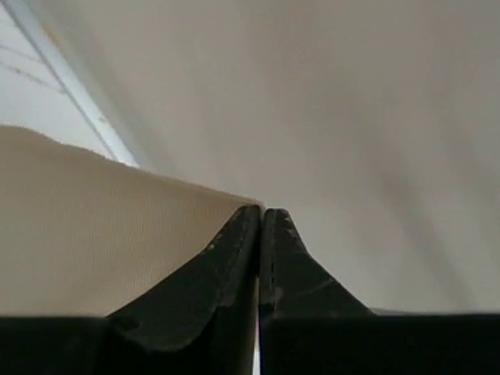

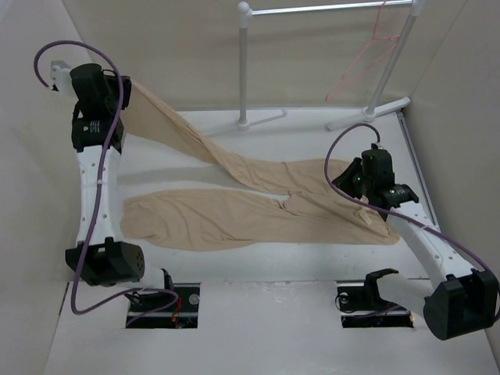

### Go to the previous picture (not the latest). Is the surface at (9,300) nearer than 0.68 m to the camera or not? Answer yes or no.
yes

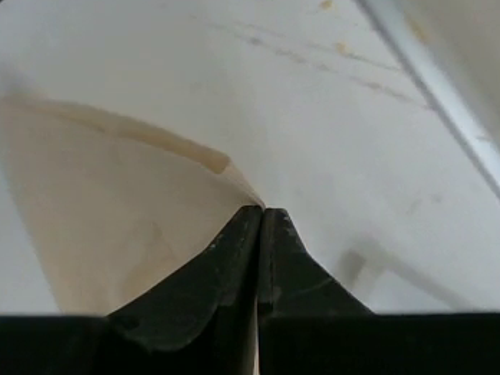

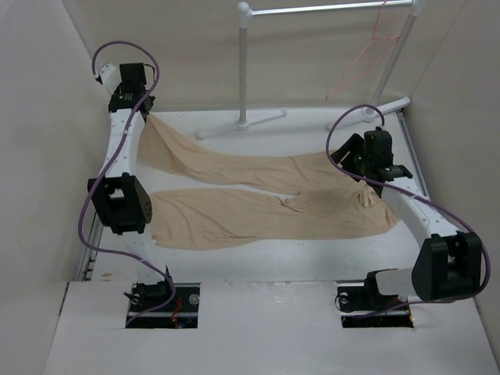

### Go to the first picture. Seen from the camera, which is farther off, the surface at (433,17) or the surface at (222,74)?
That would be the surface at (222,74).

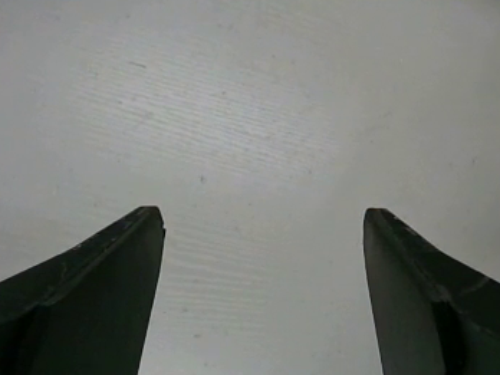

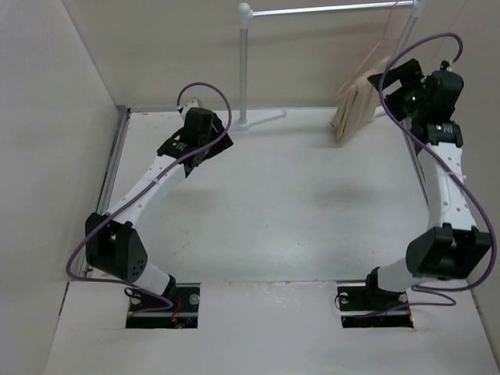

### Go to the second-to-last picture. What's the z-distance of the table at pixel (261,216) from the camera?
0.385 m, roughly.

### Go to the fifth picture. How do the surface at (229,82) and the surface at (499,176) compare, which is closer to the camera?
The surface at (229,82) is nearer the lens.

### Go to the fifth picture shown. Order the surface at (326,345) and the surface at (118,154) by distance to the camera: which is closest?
That's the surface at (118,154).

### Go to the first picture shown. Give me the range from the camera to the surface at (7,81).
0.537 m, roughly.

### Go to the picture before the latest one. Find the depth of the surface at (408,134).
Roughly 0.433 m.

